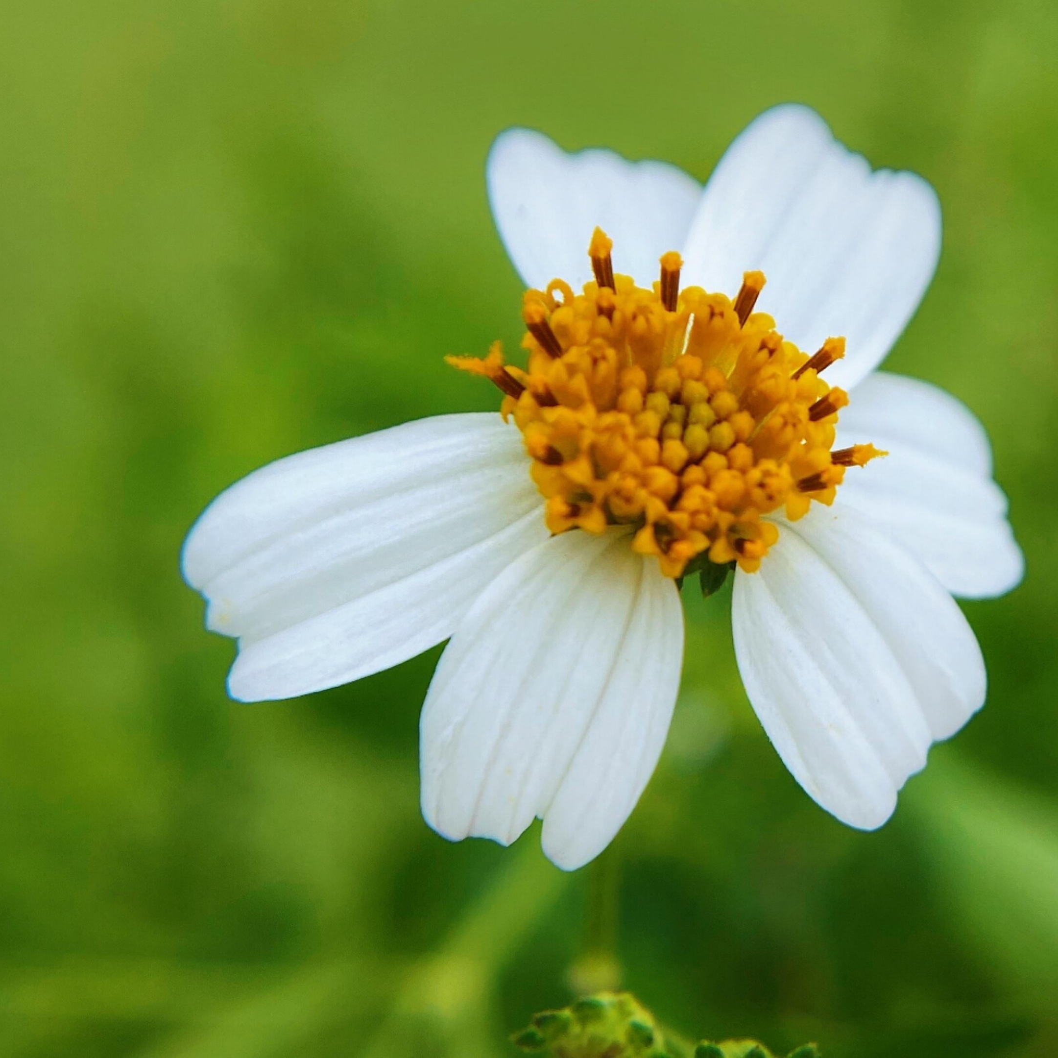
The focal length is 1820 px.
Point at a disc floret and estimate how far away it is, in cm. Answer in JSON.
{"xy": [672, 417], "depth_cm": 5.6}
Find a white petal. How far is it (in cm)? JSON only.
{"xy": [361, 549], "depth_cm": 5.3}
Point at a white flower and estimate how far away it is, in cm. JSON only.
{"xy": [651, 501], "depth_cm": 5.4}
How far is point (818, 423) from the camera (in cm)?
5.7
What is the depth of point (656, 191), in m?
0.064
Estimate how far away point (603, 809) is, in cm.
5.1
